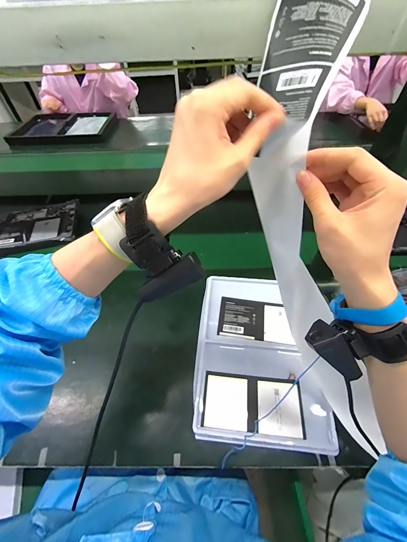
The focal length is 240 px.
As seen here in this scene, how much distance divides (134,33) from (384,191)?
0.313 m

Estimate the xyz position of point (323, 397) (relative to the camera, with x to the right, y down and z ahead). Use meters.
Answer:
(0.213, 0.225, 0.429)

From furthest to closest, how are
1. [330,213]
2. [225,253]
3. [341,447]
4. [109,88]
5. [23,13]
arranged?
[109,88] > [225,253] > [341,447] > [23,13] > [330,213]

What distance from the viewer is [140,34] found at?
0.274 m

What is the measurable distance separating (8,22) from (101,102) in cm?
130.9

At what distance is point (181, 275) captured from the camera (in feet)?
0.795

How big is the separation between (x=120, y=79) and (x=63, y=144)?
442 millimetres

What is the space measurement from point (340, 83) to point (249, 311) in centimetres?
125.9

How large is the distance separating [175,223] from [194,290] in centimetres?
34.5

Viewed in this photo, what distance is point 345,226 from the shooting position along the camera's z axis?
0.207 metres

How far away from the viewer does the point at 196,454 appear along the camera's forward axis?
40.0 cm

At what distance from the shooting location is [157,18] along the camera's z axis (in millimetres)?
264

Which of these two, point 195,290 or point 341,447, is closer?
point 341,447

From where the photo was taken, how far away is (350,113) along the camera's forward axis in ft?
3.559

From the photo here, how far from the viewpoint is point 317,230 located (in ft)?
0.724

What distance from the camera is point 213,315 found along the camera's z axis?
533mm

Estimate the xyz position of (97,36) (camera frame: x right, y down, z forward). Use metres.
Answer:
(-0.119, -0.264, 0.271)

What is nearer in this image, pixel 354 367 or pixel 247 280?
pixel 354 367

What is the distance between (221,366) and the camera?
47.0 centimetres

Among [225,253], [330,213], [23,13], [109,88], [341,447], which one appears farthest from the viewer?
[109,88]

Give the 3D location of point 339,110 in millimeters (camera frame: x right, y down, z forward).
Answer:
(622, -734, 1104)

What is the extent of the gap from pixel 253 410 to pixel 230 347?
0.117 meters

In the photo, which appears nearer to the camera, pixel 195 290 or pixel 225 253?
pixel 195 290
